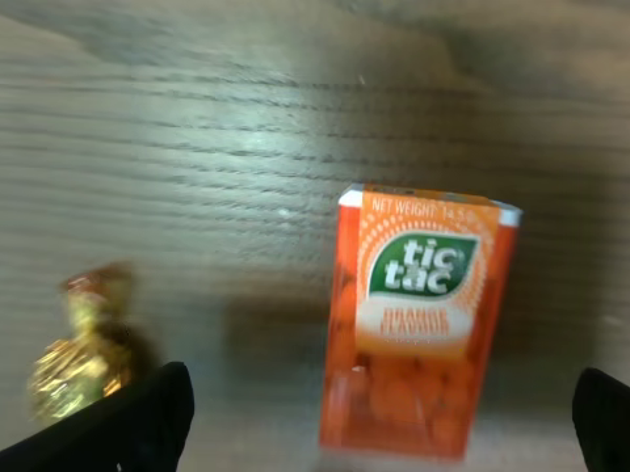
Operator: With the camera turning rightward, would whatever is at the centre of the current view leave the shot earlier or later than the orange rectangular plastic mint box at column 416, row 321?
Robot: earlier
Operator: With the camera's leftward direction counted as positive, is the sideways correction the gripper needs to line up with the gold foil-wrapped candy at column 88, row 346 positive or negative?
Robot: positive
